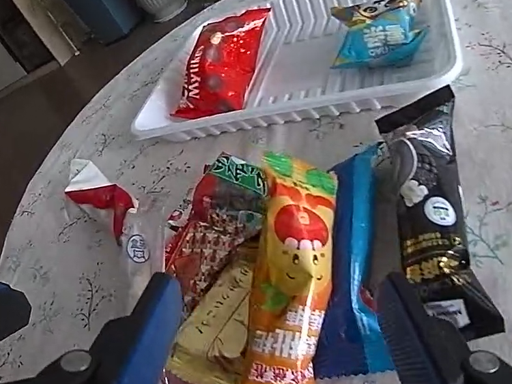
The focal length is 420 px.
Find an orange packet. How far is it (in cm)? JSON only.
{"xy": [291, 280], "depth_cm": 16.4}
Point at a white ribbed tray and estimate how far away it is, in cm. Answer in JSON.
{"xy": [295, 83], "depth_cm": 34.7}
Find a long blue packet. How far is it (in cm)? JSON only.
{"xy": [351, 345], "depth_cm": 16.3}
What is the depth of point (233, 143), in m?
0.33
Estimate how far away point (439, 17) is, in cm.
28.8
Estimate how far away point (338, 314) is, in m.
0.17
